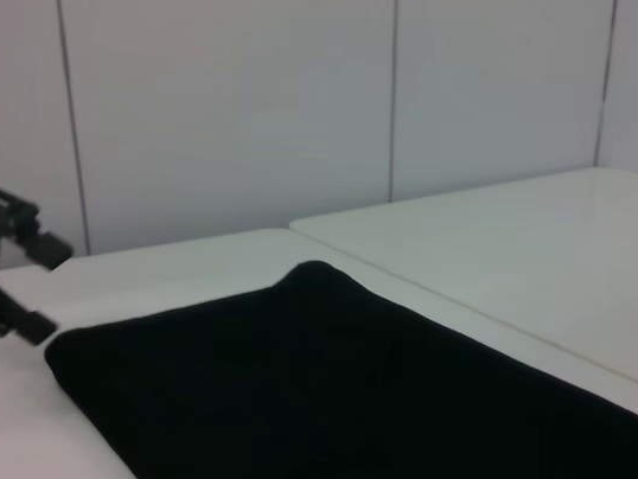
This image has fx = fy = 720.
(1) What is the depth value of the surface at (586, 196)? Answer in a sentence.
Solution: The distance between the lens and the surface at (586, 196) is 99.0 centimetres.
(2) Could you estimate how far the shirt near (363, 421) is from the camera? Answer in a sentence.
Solution: The distance between the lens and the shirt near (363, 421) is 43.1 centimetres.
(3) How far is the surface at (96, 164) from me, looking through this camera? Answer in a sentence.
Solution: The surface at (96, 164) appears at a camera distance of 80.9 centimetres.
(4) What distance separates the surface at (133, 428) from the camera? Answer in a sentence.
Solution: The surface at (133, 428) has a depth from the camera of 42.3 centimetres.
(5) Range to the surface at (132, 164)? Answer in a sentence.
Solution: In camera coordinates, the surface at (132, 164) has a depth of 82.5 centimetres.
(6) Can you estimate how far the shirt near (363, 421) is from the surface at (87, 199)? Answer in a sentence.
Solution: A straight line from the surface at (87, 199) to the shirt near (363, 421) would be 50.3 centimetres long.
(7) Find the distance between the surface at (87, 199) and the camera. Answer in a sentence.
Solution: The distance between the lens and the surface at (87, 199) is 81.5 centimetres.
(8) Looking at this photo, what's the depth of the surface at (350, 420)? Answer in a sentence.
Solution: From the viewpoint of this photo, the surface at (350, 420) is 43.3 centimetres away.
